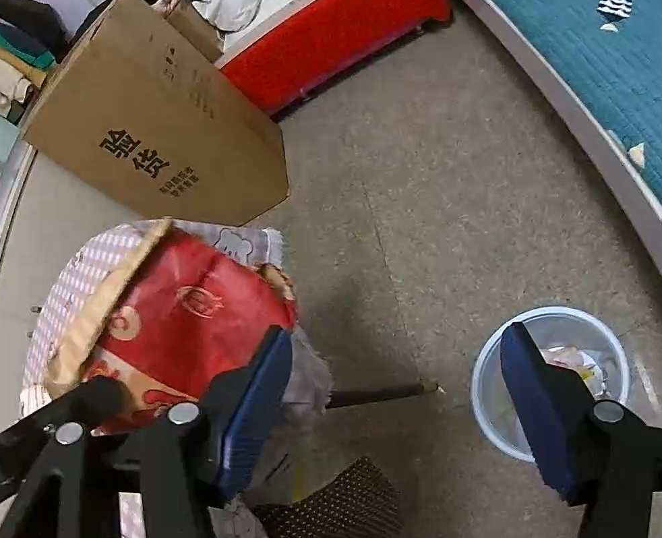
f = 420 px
far object the point at [240, 210] vs the point at [98, 104] ... The point at [240, 210]
the point at [389, 425] distance from lens ... 0.933 meters
camera depth of the point at [463, 247] ... 0.982 meters
the point at [389, 425] to the point at [305, 45] dist ... 1.188 meters
the point at [305, 45] observed depth ... 1.262 meters
the point at [98, 104] → the point at [549, 137] length ... 1.202 meters
depth reading for the point at [549, 137] ... 0.934 meters
distance camera to the point at [518, 493] ... 0.720 meters
